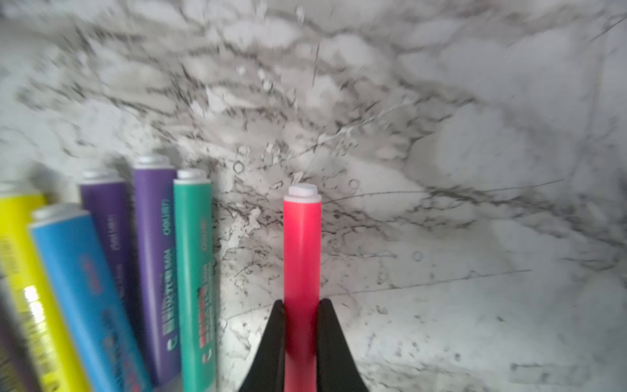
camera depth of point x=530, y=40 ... 4.8 inches
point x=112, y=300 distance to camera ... 3.5 inches
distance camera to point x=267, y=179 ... 4.4 inches
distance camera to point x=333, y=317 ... 3.2 inches
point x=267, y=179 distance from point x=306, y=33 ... 2.8 inches
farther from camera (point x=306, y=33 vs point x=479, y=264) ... point x=479, y=264
